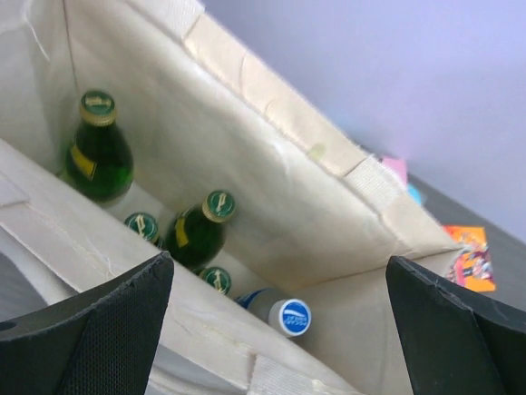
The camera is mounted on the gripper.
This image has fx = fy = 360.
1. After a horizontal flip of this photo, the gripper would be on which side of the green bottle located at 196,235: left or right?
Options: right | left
left
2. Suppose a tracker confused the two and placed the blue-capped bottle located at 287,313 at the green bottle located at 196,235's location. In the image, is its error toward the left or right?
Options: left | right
left
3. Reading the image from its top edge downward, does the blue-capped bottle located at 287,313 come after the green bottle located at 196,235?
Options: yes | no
yes
